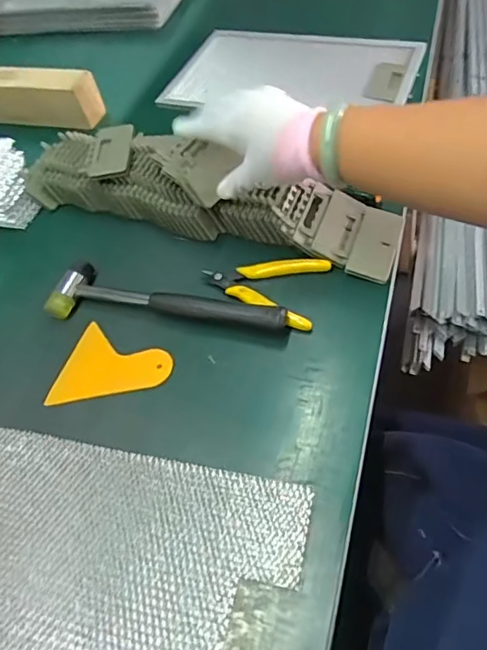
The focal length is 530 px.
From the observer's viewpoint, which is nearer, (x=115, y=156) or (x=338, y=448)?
(x=338, y=448)

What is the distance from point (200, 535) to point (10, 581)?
0.451 ft

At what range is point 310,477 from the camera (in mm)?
411

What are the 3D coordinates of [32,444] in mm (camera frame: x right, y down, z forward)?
(-169, 92, 454)

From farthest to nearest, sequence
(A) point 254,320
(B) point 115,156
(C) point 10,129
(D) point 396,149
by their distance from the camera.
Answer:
(C) point 10,129 > (B) point 115,156 > (A) point 254,320 > (D) point 396,149

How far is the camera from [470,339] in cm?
62.5

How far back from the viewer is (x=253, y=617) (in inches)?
14.65

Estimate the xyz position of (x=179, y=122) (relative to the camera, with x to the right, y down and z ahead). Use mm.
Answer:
(-60, -194, 485)

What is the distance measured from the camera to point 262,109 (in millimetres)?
456

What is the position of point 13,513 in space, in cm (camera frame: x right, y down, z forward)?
(-17.3, 13.9, 43.6)

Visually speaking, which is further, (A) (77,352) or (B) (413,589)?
(A) (77,352)

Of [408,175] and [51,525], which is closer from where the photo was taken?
[408,175]

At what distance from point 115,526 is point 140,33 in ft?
2.60

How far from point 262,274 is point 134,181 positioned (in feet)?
0.59

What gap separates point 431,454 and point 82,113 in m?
0.60

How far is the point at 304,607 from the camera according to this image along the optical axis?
1.208 ft

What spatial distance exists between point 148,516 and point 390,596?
179mm

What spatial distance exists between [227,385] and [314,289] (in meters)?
0.12

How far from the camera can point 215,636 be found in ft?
1.22

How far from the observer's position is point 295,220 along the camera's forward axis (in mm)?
517

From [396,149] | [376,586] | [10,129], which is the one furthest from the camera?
[10,129]

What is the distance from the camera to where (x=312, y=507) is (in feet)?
1.31

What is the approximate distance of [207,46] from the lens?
812 mm
